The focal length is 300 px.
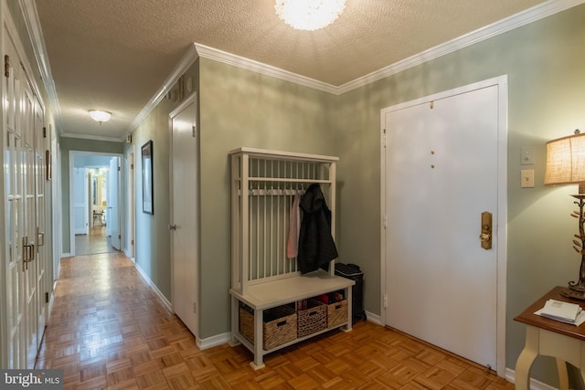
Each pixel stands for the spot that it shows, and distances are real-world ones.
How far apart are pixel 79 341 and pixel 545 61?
12.8 ft

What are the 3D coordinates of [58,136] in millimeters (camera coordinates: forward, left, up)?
(5078, 3957, 991)

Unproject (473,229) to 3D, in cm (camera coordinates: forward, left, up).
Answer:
(211, -128, -24)

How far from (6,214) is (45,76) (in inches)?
82.0

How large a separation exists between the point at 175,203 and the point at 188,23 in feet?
5.34

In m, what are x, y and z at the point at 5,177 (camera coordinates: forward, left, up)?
(1.28, 1.22, 0.07)

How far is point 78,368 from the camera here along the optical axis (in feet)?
6.89

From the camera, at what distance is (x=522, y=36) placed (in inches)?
74.0

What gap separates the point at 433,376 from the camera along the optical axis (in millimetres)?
2002

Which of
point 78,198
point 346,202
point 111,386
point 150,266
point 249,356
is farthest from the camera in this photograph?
point 78,198

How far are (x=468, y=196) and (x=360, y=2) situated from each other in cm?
148

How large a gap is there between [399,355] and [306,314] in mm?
756

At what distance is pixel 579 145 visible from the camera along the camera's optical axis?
1.42 m

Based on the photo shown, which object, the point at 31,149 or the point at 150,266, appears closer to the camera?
the point at 31,149

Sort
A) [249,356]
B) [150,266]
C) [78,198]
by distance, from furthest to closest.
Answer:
[78,198]
[150,266]
[249,356]

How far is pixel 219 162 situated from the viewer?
2441 millimetres

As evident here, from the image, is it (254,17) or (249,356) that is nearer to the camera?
(254,17)

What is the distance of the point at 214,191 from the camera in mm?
2422

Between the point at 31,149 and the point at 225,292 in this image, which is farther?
the point at 225,292

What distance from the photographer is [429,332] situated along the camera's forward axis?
2.40 metres

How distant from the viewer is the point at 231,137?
250 cm

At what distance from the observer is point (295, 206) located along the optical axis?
272cm

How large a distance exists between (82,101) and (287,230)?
306 cm
